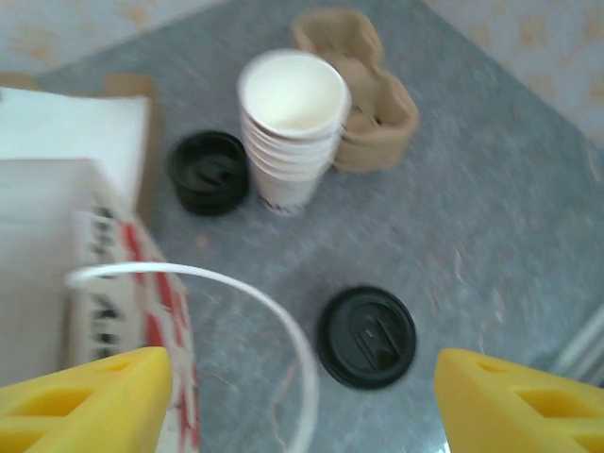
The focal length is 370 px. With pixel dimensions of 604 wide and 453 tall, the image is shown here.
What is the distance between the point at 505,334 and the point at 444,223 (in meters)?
0.148

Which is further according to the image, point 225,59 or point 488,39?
point 488,39

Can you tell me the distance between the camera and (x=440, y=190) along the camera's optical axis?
0.496 m

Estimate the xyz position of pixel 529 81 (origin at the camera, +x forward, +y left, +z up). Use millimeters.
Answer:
(633, -401, 251)

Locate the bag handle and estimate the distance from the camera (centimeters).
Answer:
(246, 283), 42.1 centimeters

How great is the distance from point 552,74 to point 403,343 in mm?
558

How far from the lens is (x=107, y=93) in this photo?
478mm

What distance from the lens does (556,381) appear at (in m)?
0.071

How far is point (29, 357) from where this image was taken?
14.45 inches

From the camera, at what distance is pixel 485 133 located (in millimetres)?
544

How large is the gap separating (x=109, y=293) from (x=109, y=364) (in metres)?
0.106

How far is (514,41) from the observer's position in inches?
24.46

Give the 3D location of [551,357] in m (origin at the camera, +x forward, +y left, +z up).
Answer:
(0.419, -0.290, -0.148)

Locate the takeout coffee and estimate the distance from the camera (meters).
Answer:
(366,337), 0.310 meters

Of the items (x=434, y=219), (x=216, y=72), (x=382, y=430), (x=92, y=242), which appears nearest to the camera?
(x=92, y=242)

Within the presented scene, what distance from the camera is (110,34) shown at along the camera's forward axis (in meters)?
0.538

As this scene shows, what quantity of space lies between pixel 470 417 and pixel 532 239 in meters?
0.486

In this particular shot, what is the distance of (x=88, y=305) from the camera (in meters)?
0.155

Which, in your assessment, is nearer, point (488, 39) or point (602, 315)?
point (602, 315)
